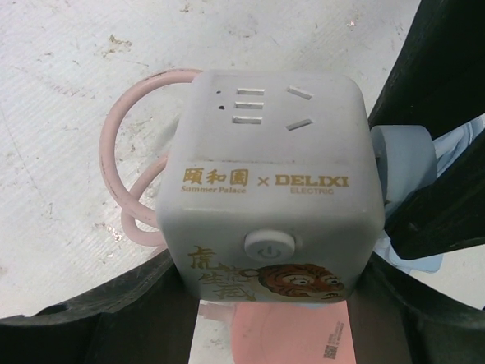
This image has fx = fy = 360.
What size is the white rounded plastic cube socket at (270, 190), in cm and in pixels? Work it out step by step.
Physical span ≈ 7.2 cm
Opposite edges: (268, 301), (273, 72)
Span in pixels = √((273 - 268)² + (301 - 72)²) = 229 px
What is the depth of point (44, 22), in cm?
24.3
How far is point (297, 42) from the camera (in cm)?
27.4
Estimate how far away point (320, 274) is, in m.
0.10
